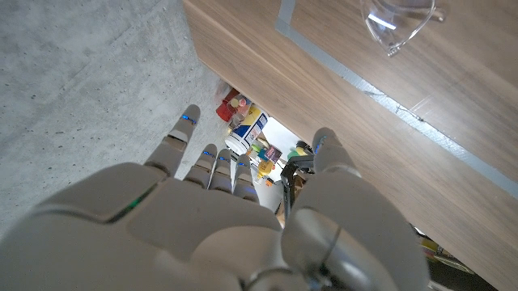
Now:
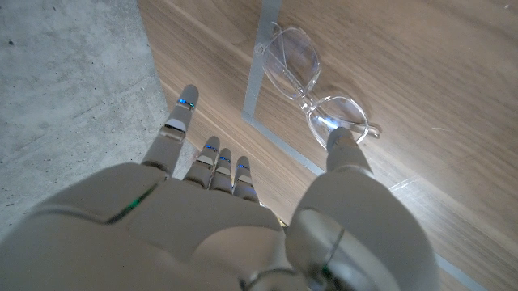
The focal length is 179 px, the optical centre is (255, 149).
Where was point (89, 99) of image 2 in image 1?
[119, 22]
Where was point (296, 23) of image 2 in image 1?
out of view
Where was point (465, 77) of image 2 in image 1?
out of view
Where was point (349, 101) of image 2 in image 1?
out of view
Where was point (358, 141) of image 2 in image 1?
[414, 33]
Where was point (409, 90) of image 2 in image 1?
out of view
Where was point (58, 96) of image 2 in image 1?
[92, 18]
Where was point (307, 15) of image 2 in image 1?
out of view
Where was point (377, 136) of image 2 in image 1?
[441, 20]
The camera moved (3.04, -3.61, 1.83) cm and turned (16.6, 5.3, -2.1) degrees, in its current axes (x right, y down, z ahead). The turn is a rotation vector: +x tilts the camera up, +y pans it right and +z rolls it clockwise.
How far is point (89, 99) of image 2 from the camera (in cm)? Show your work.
Same point in image 1: (119, 22)
Lens distortion: small, but non-square pixels can throw off triangulation
Depth by eye ≈ 30.2 cm
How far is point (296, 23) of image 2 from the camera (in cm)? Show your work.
Same point in image 1: out of view, so can't triangulate
Depth by eye ≈ 16.0 cm
